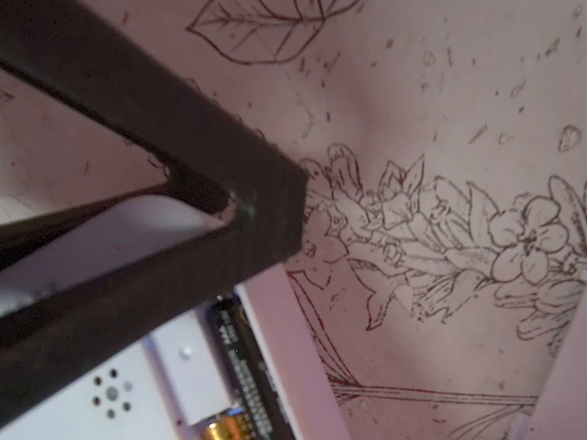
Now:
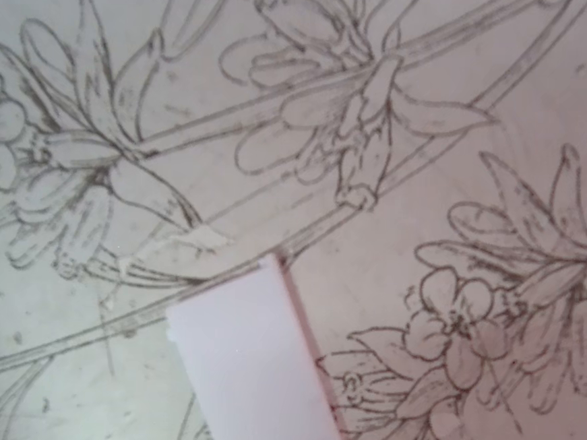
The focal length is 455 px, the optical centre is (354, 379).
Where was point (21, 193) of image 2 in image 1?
[544, 289]
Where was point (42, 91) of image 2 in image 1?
[586, 225]
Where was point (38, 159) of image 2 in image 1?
[565, 270]
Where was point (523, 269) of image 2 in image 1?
out of view
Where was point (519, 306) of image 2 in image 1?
out of view
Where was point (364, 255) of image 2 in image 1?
out of view
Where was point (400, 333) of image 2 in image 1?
out of view
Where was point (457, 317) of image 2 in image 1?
out of view
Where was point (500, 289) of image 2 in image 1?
out of view
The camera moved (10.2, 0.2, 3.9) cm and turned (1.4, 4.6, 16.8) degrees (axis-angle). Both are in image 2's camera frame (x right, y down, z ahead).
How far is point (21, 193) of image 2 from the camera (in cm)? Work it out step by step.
In image 1: (544, 289)
Lens distortion: small, but non-square pixels can throw off triangulation
Estimated depth ~ 9.2 cm
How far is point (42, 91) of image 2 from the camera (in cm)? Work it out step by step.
In image 1: (586, 225)
Lens distortion: small, but non-square pixels can throw off triangulation
Estimated depth ~ 9.0 cm
